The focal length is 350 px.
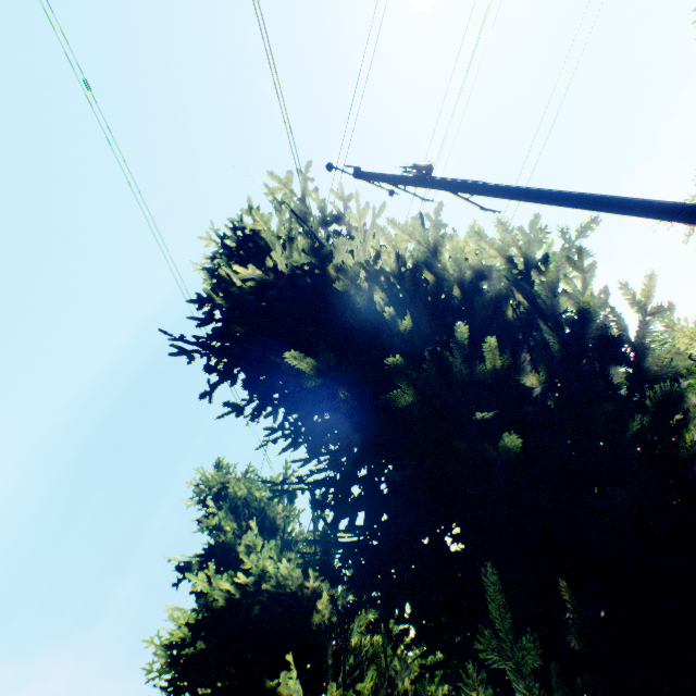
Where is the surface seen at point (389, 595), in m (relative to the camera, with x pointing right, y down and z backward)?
(0.28, 1.68, -2.36)

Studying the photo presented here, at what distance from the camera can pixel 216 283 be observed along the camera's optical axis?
4.21m

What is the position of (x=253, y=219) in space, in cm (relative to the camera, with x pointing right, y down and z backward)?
(-170, -232, -627)

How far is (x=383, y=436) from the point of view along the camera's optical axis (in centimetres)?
303

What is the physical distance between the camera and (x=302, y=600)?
19.9ft

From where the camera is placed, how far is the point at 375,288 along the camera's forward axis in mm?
3391

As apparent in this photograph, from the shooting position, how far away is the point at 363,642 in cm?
569

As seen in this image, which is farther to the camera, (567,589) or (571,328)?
(571,328)

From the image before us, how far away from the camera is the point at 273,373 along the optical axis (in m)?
4.85

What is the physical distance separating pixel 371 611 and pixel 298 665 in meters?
1.45

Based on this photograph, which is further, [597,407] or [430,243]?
[430,243]

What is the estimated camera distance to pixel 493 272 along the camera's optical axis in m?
3.23

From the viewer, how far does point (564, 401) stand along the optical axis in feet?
7.04

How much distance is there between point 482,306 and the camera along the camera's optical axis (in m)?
3.32

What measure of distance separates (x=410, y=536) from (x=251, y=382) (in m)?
2.73

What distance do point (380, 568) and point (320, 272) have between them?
3229mm

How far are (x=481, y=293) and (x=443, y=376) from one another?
2.85 ft

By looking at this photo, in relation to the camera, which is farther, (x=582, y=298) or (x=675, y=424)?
(x=582, y=298)

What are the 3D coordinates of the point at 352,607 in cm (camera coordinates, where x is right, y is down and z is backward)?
(3, 179, -241)

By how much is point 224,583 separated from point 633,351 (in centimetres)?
645

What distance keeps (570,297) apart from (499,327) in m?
0.79

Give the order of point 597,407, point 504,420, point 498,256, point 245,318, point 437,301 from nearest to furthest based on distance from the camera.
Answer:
point 597,407 < point 504,420 < point 498,256 < point 437,301 < point 245,318

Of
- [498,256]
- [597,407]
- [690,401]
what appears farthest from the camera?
[498,256]
